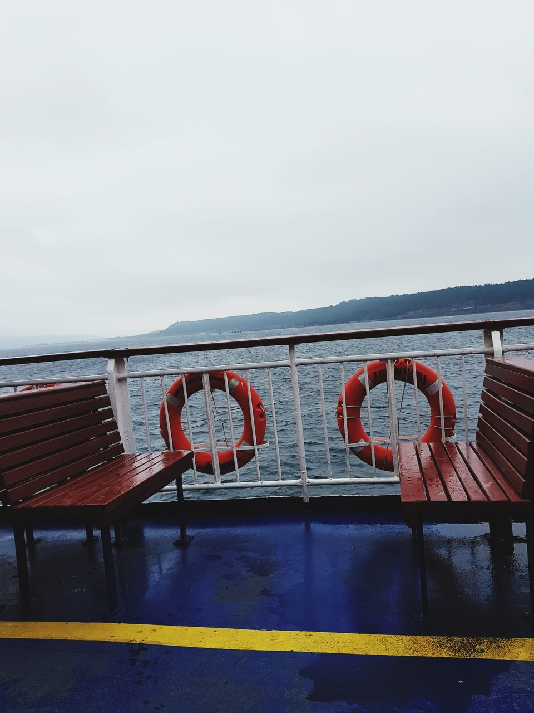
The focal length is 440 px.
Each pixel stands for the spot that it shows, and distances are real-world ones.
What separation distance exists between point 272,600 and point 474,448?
1.35 meters

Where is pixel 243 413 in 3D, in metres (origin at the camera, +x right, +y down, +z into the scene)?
(-0.20, 0.49, 3.86)

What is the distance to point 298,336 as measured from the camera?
310cm

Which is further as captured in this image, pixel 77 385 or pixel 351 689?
pixel 77 385

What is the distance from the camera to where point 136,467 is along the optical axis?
2.58 m

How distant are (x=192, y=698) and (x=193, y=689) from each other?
4 centimetres

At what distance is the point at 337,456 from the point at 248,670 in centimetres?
1079

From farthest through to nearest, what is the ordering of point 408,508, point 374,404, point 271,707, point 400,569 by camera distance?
point 374,404, point 400,569, point 408,508, point 271,707

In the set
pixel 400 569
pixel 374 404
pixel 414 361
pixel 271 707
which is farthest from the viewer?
pixel 374 404

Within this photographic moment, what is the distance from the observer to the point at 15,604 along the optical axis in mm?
2262

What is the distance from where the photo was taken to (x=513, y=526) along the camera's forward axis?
105 inches

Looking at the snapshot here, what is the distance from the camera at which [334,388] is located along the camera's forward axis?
2103 centimetres

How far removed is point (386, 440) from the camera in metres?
3.56

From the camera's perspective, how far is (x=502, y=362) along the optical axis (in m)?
2.21

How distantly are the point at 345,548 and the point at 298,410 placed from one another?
0.95 meters

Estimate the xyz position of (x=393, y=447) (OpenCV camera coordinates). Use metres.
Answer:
(0.89, 0.64, 3.11)

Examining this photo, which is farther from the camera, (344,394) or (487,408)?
(344,394)

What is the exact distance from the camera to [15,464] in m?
2.09

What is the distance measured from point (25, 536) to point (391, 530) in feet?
8.10

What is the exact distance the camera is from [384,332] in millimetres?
3010

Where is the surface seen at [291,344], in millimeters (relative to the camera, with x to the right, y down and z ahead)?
(172, -83, 3053)

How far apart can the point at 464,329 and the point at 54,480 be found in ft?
8.45
